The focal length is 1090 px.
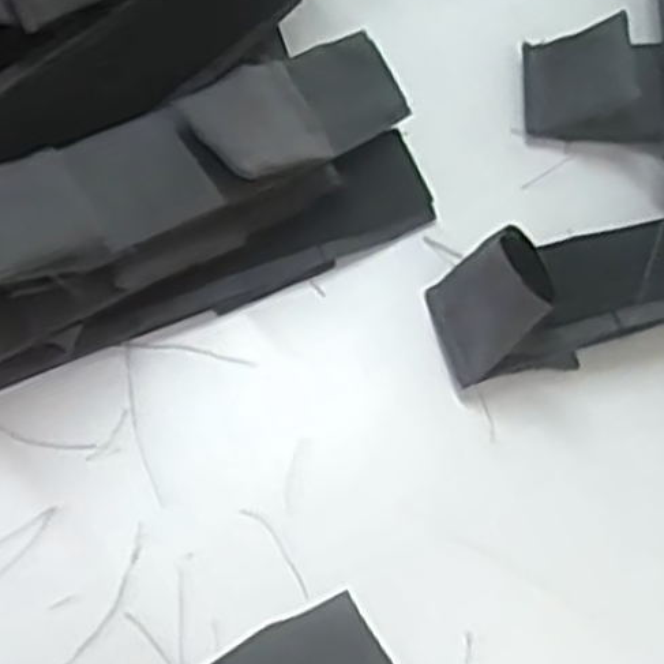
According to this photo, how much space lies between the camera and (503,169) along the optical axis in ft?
1.548

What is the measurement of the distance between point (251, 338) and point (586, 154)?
0.557 ft

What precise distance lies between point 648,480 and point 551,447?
0.131 ft

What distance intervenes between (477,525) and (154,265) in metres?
0.156

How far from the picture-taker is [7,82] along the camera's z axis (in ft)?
1.300

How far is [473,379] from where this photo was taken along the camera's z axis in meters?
0.424

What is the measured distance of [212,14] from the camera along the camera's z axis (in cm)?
42.2

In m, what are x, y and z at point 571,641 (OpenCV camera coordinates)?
(0.088, 0.112, 0.408)

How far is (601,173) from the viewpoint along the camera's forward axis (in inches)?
18.60

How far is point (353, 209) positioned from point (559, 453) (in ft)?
0.415

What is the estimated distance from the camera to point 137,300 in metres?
0.418

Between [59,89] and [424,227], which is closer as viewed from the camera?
[59,89]

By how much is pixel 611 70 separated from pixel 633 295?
9.9cm

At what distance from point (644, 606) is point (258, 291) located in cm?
18.9

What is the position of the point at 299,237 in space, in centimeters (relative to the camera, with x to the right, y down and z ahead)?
(-1.3, -3.8, 43.5)

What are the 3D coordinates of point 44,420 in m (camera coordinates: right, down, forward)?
(-0.109, 0.033, 0.418)

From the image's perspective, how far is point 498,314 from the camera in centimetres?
41.0

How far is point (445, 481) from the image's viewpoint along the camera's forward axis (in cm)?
42.2

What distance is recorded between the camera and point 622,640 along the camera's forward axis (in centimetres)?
41.1

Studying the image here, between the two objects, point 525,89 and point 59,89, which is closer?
point 59,89
